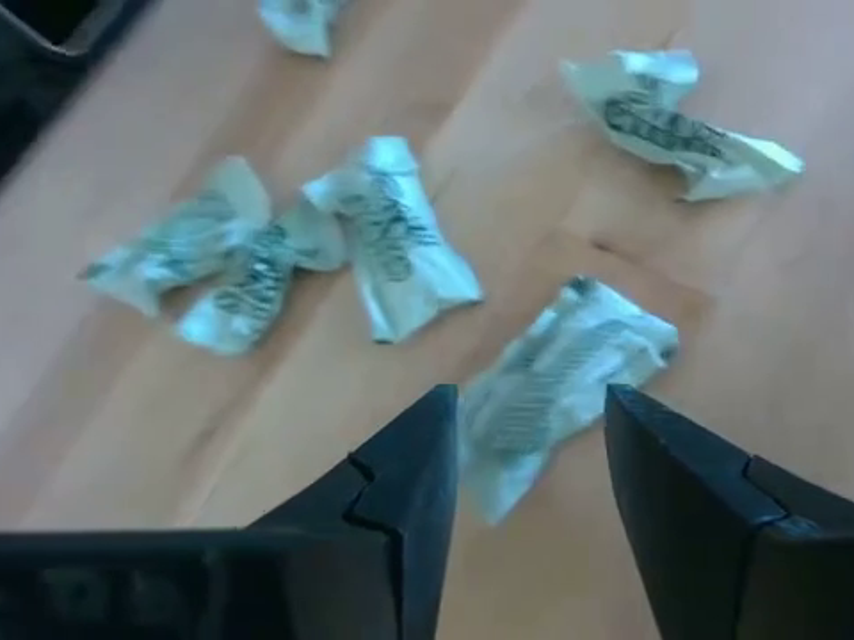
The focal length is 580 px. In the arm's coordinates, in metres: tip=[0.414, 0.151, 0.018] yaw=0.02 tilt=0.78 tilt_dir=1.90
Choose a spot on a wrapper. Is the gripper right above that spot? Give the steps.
Wrapper: at (596, 344)
Spot straight below the gripper: (558, 429)
Gap right in the image ≈ 0.009 m
Gap up in the image ≈ 0.018 m
Image right, in the arm's axes = (cos(yaw), sin(yaw)) = (cos(0.02), sin(0.02)) = (1.000, 0.020)
Image up, in the arm's axes = (-sin(yaw), cos(yaw)) = (-0.020, 1.000)
Move = gap right * image right + gap up * image up = 0.009 * (1.000, 0.020) + 0.018 * (-0.020, 1.000) = (0.009, 0.018) m
Goal = tip + move = (0.414, 0.151) + (0.009, 0.018) = (0.423, 0.169) m
Length of the move = sqrt(0.009^2 + 0.018^2) = 0.02012 m
Lined up (within 0.02 m)? 0.02012 >= 0.02, so no
